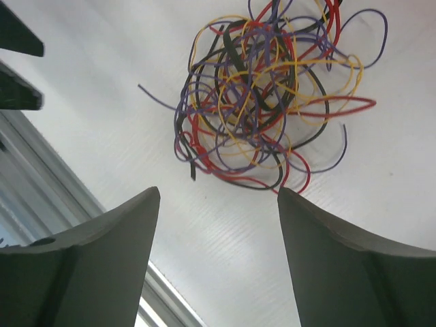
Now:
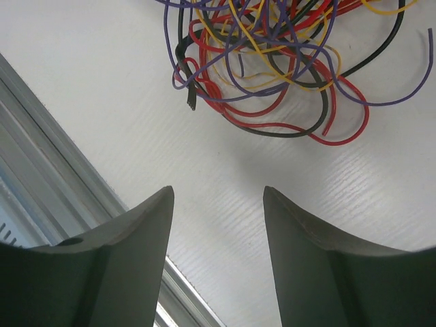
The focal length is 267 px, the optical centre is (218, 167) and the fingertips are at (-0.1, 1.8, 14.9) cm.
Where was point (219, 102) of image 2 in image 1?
[207, 162]
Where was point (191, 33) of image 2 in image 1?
[188, 115]
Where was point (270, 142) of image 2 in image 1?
[244, 192]
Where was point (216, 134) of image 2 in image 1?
[204, 183]
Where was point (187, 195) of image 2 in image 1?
[180, 228]
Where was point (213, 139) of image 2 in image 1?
[201, 187]
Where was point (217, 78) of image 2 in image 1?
[205, 144]
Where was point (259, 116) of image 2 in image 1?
[236, 174]
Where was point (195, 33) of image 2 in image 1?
[190, 113]
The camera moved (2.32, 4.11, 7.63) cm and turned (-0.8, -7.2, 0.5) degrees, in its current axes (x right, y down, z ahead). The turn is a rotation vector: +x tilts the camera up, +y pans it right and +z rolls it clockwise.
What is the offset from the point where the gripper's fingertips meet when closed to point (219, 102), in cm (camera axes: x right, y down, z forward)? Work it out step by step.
In image 1: (207, 162)
Lens distortion: small
With the camera's turn undone = (207, 162) rotated by (0.8, 7.2, -0.5) degrees = (241, 158)
Shift in y = 158 - 102 = 56 px
Pixels from centre = 158 - 167 = -9 px
Depth = (focal length * move down - pixels from centre * move ahead) / shift = (267 * 4.11 - (-9) * 7.63) / 56 = (1097.37 - (-68.67)) / 56 = 1166.04 / 56 = 20.8 cm
Right of the camera = (x - centre x) * depth / focal length = (219 - 218) * 20.8 / 267 = 0.1 cm
Down from the camera = (y - centre y) * depth / focal length = (102 - 167) * 20.8 / 267 = -5.1 cm
Offset = (right, down, depth) - fingertips = (0.1, -5.1, 20.8) - (-0.1, 1.8, 14.9) = (0.2, -6.9, 5.9) cm
If I closed now, would that point be between the fingertips? no
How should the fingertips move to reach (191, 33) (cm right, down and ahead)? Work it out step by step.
In image 1: (188, 115)
Lens distortion: small
With the camera's turn undone = (188, 115) rotated by (0.8, 7.2, -0.5) degrees = (221, 112)
Shift in y = 112 - 33 = 79 px
Pixels from centre = 112 - 167 = -55 px
Depth = (focal length * move down - pixels from centre * move ahead) / shift = (267 * 4.11 - (-55) * 7.63) / 79 = (1097.37 - (-419.65)) / 79 = 1517.02 / 79 = 19.2 cm
Right of the camera = (x - centre x) * depth / focal length = (191 - 218) * 19.2 / 267 = -1.9 cm
Down from the camera = (y - centre y) * depth / focal length = (33 - 167) * 19.2 / 267 = -9.6 cm
Offset = (right, down, depth) - fingertips = (-1.9, -9.6, 19.2) - (-0.1, 1.8, 14.9) = (-1.8, -11.4, 4.3) cm
If I closed now, would that point be between the fingertips? no
